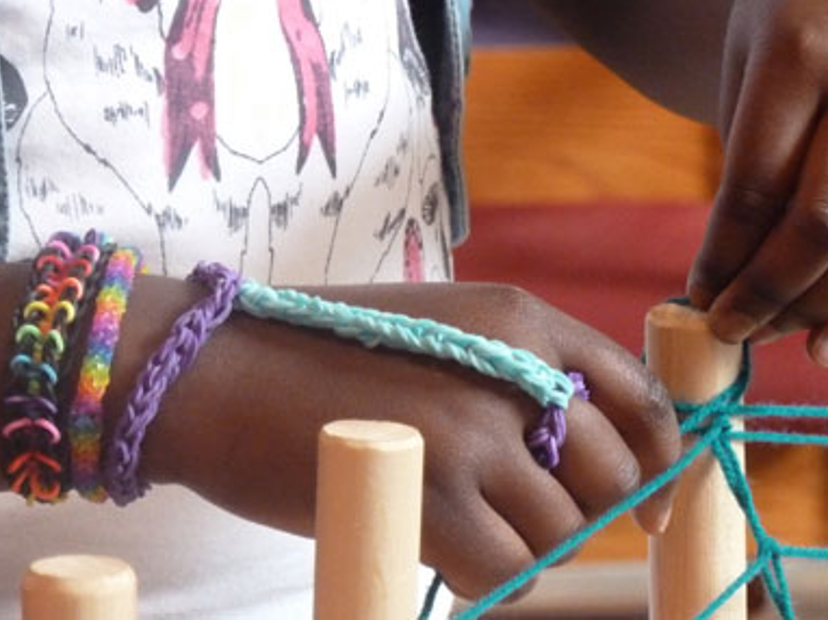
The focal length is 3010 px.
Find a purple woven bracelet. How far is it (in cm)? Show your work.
Pixel: (163, 378)
Edge pixels: (107, 491), (224, 267)
Size in pixels = sqrt((224 - 107)**2 + (491 - 267)**2) = 253 px
True size ~ 4.7 cm
Distance = focal length * true size / size in pixels = 3010 * 4.7 / 253 = 55.9 cm
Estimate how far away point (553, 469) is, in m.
0.560
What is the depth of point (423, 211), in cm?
77.2
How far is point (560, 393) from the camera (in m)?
0.552
